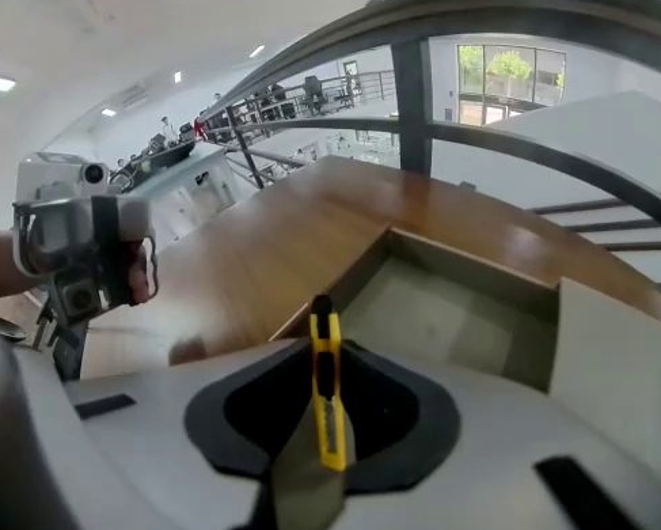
### Depth estimate for the surface at <466, 131>, please.
25.9 cm.

### How much farther from the camera is the surface at <187, 131> than the surface at <500, 132>?
341.6 cm.

### Identify whichever of the surface at <352, 112> and the surface at <209, 148> lies farther from the camera.
The surface at <352, 112>.

